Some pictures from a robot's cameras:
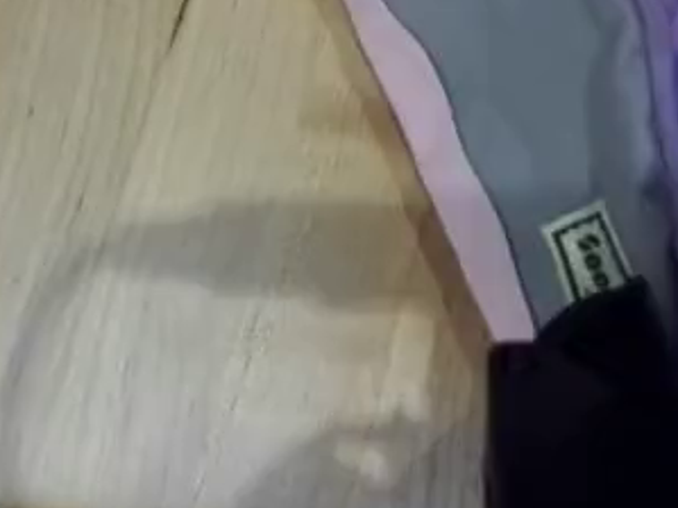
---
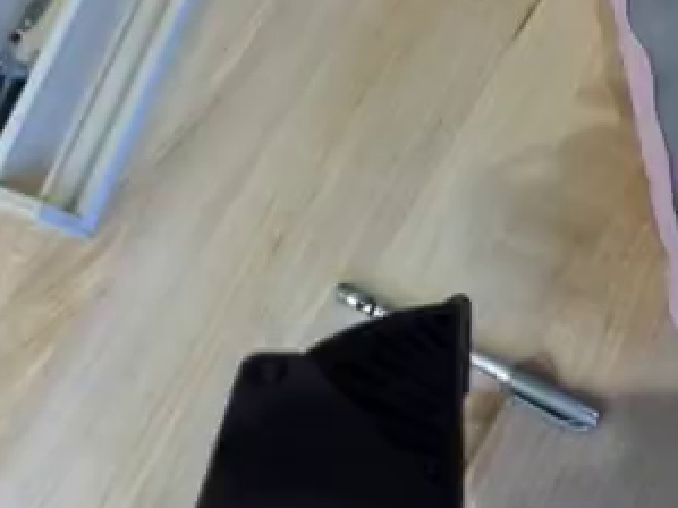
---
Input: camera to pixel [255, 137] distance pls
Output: 46.5 cm
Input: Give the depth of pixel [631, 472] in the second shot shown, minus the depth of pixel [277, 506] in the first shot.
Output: 9.2 cm
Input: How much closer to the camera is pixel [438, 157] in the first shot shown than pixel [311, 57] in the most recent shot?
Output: 25.0 cm
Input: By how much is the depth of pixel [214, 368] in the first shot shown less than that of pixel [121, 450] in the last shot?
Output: 18.2 cm
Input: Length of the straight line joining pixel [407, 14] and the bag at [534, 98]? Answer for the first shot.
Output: 4.2 cm
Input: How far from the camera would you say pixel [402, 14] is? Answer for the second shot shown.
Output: 45.1 cm
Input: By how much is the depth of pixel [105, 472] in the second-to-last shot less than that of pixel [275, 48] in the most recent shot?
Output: 21.4 cm
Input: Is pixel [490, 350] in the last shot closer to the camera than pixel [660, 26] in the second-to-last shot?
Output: nope
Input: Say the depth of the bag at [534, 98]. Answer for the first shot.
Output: 19.0 cm
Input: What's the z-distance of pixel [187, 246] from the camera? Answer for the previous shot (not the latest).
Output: 26.7 cm
